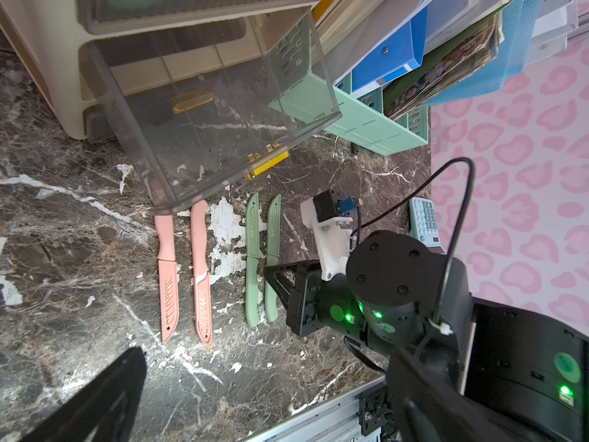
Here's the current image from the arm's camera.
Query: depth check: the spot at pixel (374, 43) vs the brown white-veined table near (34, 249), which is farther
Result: spot at pixel (374, 43)
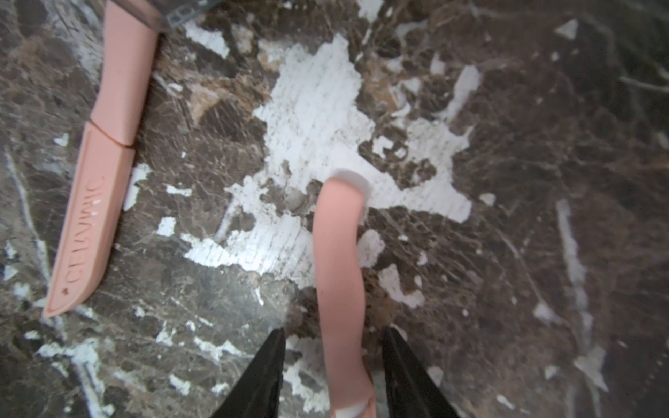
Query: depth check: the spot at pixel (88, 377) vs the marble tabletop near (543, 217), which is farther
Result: spot at pixel (88, 377)
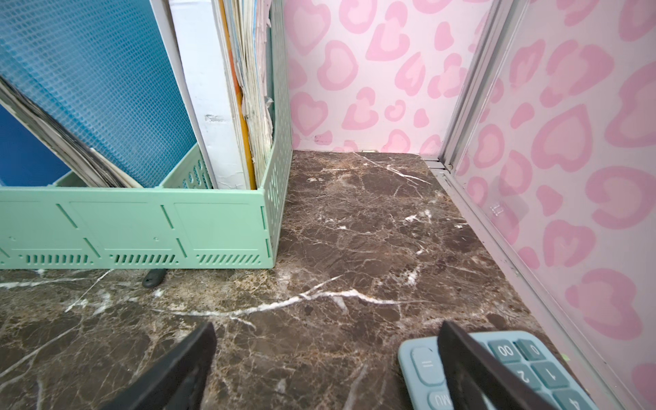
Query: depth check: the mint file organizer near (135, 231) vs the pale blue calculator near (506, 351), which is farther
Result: mint file organizer
